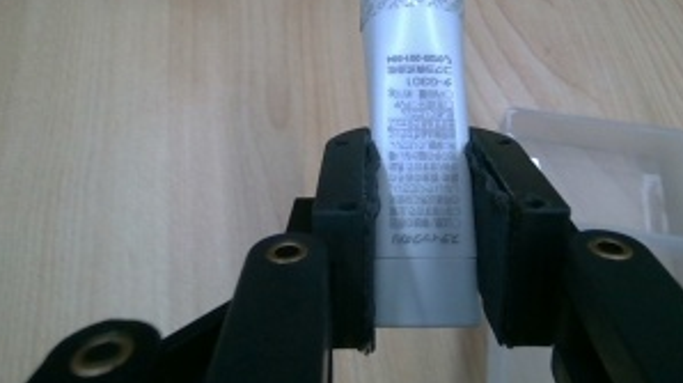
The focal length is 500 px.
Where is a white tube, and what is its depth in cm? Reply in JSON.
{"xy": [413, 102], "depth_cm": 9.5}
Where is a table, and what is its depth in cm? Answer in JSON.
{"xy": [122, 143], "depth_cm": 18.9}
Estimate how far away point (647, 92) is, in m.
0.215
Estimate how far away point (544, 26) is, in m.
0.229
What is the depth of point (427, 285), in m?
0.084
